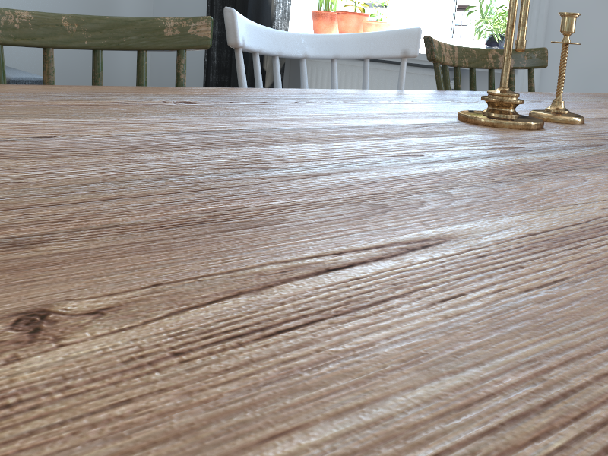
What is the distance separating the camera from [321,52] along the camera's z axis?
1.26 m

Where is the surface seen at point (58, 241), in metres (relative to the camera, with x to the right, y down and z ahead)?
(-0.11, 0.01, 0.30)

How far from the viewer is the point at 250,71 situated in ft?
11.8

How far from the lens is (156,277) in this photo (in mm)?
266

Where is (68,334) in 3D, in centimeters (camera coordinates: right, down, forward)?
(-7, 3, 22)

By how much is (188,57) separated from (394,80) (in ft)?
6.26

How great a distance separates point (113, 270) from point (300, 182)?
20 centimetres

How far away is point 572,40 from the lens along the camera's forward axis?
2269 millimetres

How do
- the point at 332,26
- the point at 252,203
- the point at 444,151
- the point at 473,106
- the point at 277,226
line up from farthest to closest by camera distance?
1. the point at 332,26
2. the point at 473,106
3. the point at 444,151
4. the point at 252,203
5. the point at 277,226

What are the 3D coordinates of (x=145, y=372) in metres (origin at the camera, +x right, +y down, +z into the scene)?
(-0.04, 0.04, 0.20)

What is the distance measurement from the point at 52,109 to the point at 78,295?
0.49 m

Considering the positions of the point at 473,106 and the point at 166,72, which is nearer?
the point at 473,106

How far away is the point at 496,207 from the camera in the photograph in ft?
1.36

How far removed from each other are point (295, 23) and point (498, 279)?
359cm

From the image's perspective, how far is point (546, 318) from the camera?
0.82 feet

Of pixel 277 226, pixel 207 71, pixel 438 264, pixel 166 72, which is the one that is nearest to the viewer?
pixel 438 264

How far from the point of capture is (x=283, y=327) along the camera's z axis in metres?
0.23

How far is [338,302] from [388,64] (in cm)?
289

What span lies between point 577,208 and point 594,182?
0.35 ft

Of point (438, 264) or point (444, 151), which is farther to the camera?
point (444, 151)

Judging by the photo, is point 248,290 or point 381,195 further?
point 381,195

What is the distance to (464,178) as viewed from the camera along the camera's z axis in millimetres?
501

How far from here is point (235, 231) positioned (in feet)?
1.09
